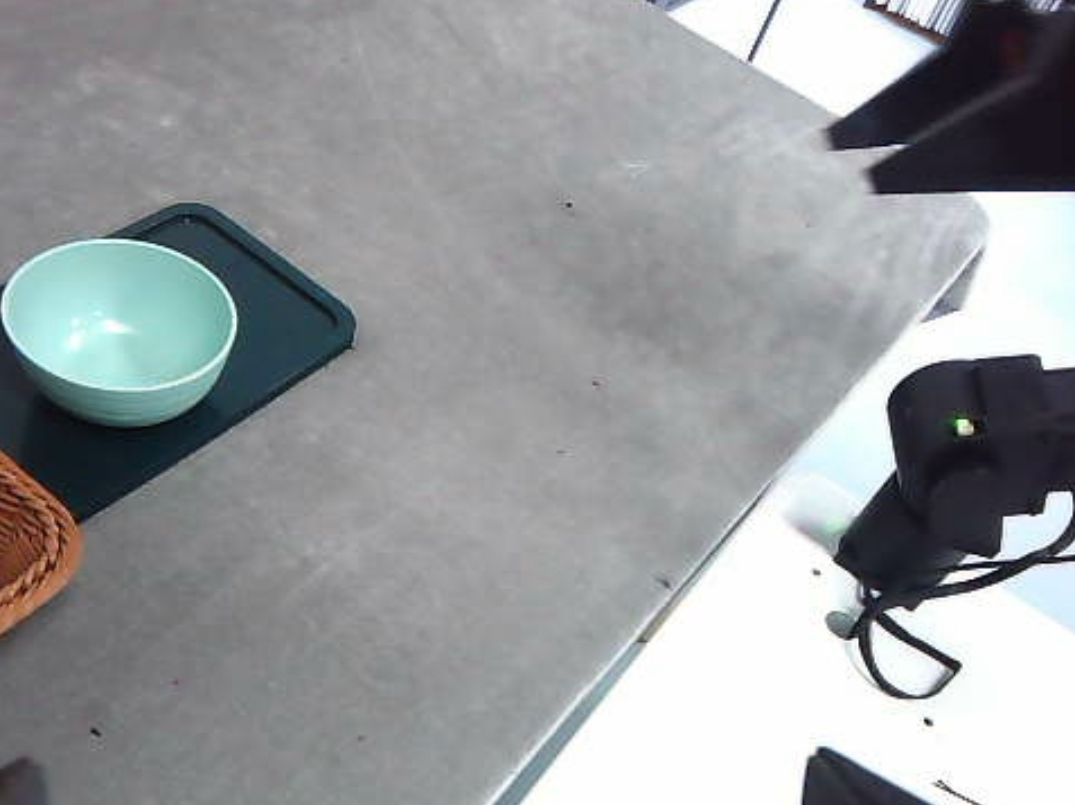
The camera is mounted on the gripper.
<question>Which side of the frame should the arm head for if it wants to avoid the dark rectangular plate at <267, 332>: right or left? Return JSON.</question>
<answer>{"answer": "right"}</answer>
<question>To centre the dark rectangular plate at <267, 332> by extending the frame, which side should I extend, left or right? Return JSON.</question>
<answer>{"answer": "left"}</answer>
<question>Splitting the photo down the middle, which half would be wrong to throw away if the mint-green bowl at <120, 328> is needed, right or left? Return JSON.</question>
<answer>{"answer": "left"}</answer>
